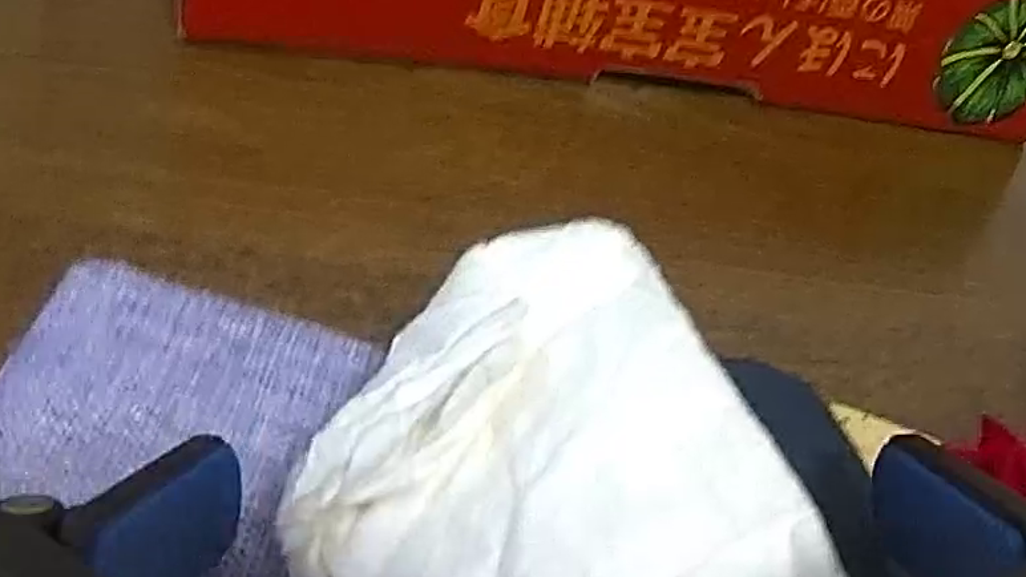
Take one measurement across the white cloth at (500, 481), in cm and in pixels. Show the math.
True size ~ 7.1 cm
Endpoints: (293, 479), (799, 484)
Size in the image = sqrt((799 - 293)**2 + (484 - 479)**2) = 506 px
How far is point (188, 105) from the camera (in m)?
0.26
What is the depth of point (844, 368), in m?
0.24
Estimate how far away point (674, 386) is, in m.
0.14
